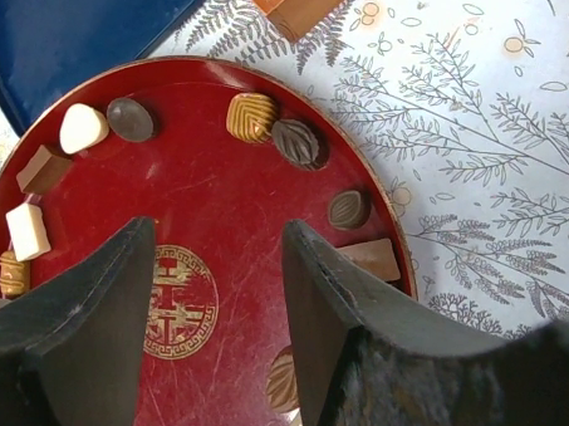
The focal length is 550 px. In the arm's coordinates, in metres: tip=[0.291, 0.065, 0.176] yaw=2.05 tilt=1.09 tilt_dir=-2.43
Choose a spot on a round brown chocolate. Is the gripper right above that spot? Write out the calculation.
Round brown chocolate: at (298, 145)
Where the gripper would land: (345, 243)
Error right in the picture ≈ -0.021 m
Error up in the picture ≈ 0.055 m
Picture right, in the arm's axes = (cos(yaw), sin(yaw)) = (cos(2.05), sin(2.05)) = (-0.461, 0.887)
Picture up, in the arm's axes = (-sin(yaw), cos(yaw)) = (-0.887, -0.461)
Move = error right × picture right + error up × picture up = -0.021 × (-0.461, 0.887) + 0.055 × (-0.887, -0.461) = (-0.039, -0.044) m
Goal = tip + move = (0.291, 0.065) + (-0.039, -0.044) = (0.252, 0.021) m
Distance to move = √((-0.039)² + (-0.044)²) = 0.059 m
Lined up (within 0.02 m)? 0.059 ≥ 0.02, so no
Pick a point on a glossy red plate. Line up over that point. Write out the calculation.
Glossy red plate: at (220, 190)
Where the gripper would land: (345, 243)
Error right in the picture ≈ -0.075 m
Error up in the picture ≈ 0.033 m
Picture right, in the arm's axes = (cos(yaw), sin(yaw)) = (cos(2.05), sin(2.05)) = (-0.461, 0.887)
Picture up, in the arm's axes = (-sin(yaw), cos(yaw)) = (-0.887, -0.461)
Move = error right × picture right + error up × picture up = -0.075 × (-0.461, 0.887) + 0.033 × (-0.887, -0.461) = (0.005, -0.082) m
Goal = tip + move = (0.291, 0.065) + (0.005, -0.082) = (0.296, -0.017) m
Distance to move = √(0.005² + (-0.082)²) = 0.082 m
Lined up already (within 0.02 m)? 0.082 ≥ 0.02, so no
